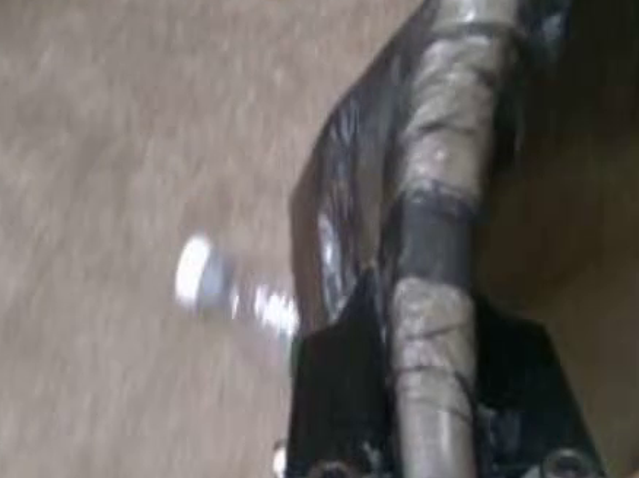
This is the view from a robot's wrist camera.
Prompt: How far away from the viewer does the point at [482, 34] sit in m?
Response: About 0.136 m

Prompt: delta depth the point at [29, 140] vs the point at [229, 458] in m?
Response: About 0.125 m

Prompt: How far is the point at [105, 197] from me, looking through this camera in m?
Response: About 0.537 m

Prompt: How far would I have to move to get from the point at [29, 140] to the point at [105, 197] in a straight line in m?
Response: About 0.077 m

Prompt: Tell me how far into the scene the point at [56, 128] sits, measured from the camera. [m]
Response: About 0.569 m

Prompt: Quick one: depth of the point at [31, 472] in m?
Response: About 0.434 m

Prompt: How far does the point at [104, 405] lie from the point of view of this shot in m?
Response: About 0.456 m

